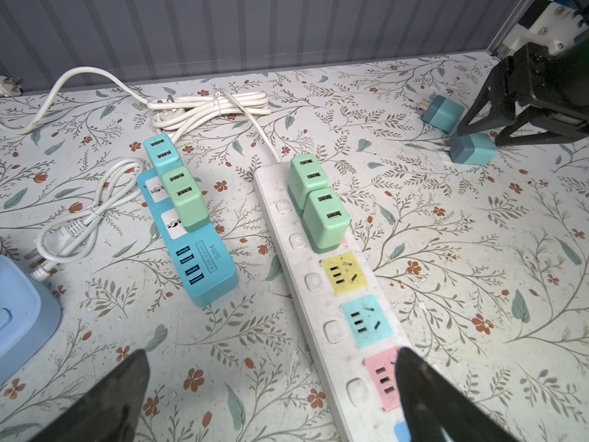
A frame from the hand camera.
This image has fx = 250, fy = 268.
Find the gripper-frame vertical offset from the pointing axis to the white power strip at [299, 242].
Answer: Down by 4.1 cm.
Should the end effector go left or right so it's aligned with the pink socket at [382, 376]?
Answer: Right.
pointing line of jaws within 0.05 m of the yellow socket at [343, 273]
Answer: No.
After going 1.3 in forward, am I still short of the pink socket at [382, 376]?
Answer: Yes.
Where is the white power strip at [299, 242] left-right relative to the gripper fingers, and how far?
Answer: Right by 3.1 cm.
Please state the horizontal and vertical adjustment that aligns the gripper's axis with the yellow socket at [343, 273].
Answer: Right by 7.1 cm and down by 5.9 cm.
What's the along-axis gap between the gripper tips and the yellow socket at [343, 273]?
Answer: 12.7 cm.
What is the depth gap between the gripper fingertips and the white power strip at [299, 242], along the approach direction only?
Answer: 15.2 cm.
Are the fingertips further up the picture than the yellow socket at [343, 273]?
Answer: No.
